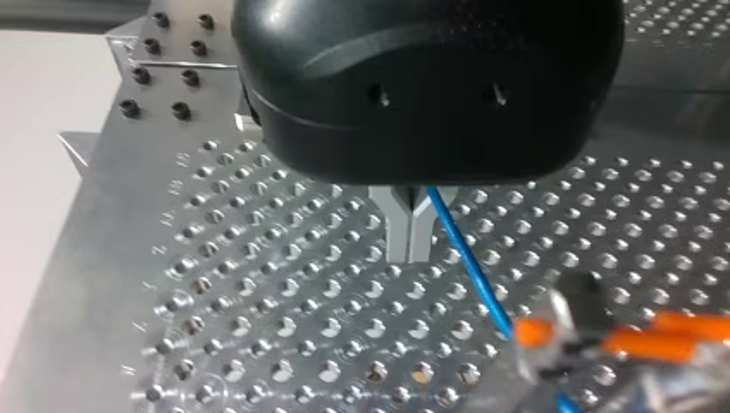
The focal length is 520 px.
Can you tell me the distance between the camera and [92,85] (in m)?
0.373

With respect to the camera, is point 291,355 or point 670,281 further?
point 670,281

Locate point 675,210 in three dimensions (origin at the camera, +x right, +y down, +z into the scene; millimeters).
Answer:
(169, -7, 292)

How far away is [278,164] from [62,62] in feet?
0.715

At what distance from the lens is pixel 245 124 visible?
0.309m

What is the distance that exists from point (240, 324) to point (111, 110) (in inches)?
6.42

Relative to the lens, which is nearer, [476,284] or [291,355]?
[291,355]

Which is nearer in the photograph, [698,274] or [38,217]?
[698,274]

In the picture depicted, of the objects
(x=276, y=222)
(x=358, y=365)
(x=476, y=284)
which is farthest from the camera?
(x=276, y=222)

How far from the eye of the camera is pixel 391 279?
0.252m

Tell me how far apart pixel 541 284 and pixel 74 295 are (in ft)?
0.715

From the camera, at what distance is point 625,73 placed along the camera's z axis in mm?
365

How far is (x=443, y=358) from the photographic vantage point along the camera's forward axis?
0.753 feet

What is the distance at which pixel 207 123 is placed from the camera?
12.12 inches

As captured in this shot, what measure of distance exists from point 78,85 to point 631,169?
37.3 cm

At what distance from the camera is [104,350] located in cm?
22.3

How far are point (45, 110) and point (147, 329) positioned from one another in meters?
0.214

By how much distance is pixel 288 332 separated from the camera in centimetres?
23.2

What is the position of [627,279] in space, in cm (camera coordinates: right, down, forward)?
(12.8, 2.8, 26.2)

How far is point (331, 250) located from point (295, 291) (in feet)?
0.095

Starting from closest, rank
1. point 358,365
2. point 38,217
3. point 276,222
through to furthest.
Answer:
point 358,365 → point 276,222 → point 38,217

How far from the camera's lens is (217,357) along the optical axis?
0.734ft

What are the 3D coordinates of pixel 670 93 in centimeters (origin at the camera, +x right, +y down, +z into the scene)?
(20.3, -8.7, 35.5)
